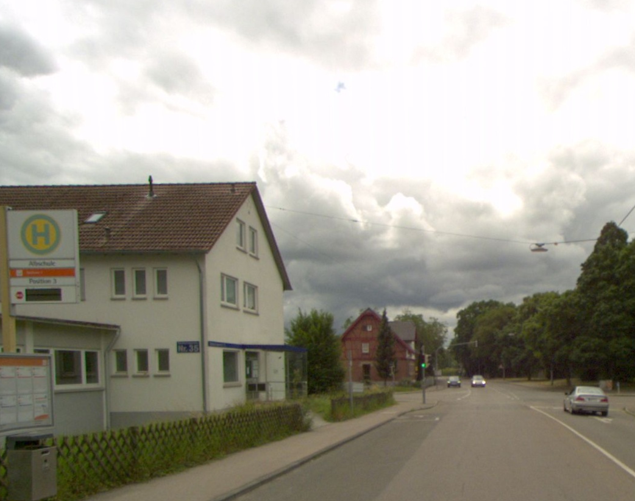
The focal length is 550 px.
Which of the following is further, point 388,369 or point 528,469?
point 388,369

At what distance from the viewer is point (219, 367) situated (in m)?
24.0

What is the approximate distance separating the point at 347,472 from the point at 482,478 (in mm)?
2825

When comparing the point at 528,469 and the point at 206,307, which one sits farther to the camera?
the point at 206,307

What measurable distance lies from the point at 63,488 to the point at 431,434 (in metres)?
10.8

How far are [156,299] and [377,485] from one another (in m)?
17.3

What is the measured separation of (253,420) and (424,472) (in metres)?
5.62

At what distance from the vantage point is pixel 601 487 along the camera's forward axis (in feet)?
23.7

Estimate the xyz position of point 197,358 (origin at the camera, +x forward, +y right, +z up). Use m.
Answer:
(23.42, -4.49, -4.31)

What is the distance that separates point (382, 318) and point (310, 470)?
62319 millimetres

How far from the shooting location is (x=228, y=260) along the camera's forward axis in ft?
85.5

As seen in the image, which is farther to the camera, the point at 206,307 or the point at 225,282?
the point at 225,282

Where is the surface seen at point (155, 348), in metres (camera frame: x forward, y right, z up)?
(23.91, -6.07, -3.99)

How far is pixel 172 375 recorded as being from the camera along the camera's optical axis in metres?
23.5

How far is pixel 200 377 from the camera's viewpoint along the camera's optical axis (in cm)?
2323

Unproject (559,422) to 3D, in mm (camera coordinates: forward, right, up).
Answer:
(18367, 8767, -6058)

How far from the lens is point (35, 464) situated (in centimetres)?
684

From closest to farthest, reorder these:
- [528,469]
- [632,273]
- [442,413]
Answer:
[528,469], [442,413], [632,273]

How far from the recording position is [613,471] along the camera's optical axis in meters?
8.67

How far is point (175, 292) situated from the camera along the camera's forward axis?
24.1 meters

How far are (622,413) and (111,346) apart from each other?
23197mm

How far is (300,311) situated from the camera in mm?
43940

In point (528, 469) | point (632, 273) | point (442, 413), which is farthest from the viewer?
point (632, 273)
